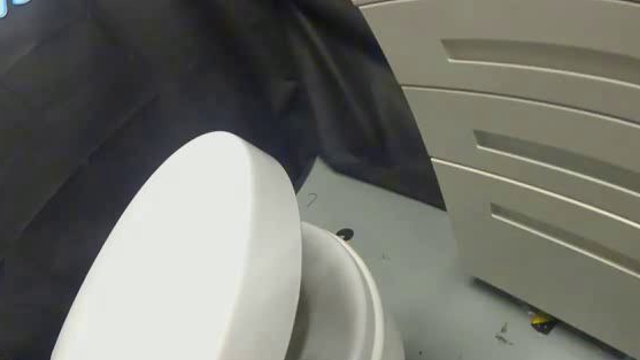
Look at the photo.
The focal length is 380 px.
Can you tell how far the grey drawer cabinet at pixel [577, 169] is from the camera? roughly 0.281 m
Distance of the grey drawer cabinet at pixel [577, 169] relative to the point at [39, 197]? roughly 1.043 m
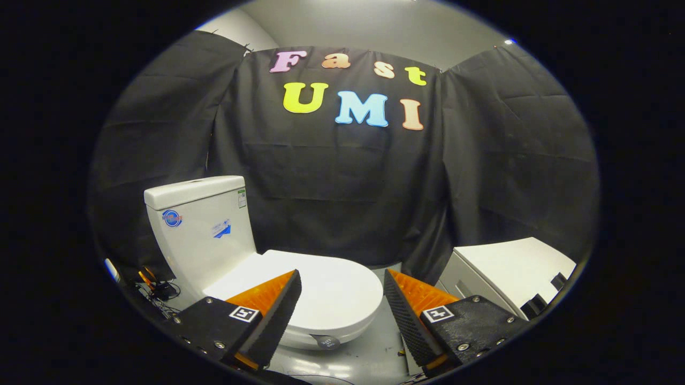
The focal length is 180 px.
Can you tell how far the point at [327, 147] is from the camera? roughly 1.044 m
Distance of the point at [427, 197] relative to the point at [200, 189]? roughly 1.238 m
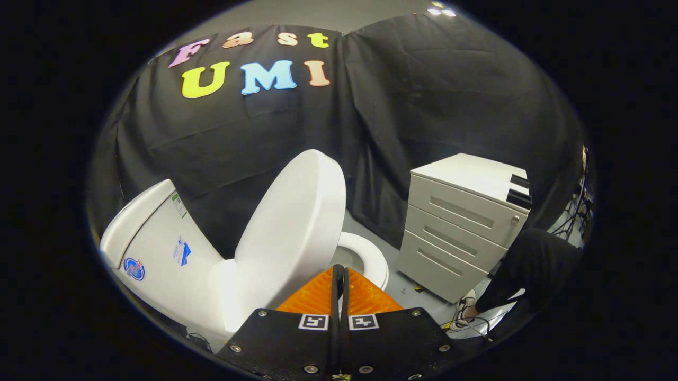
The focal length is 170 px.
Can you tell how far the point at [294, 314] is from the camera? roughly 0.067 m
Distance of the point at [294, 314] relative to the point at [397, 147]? roughly 1.127 m
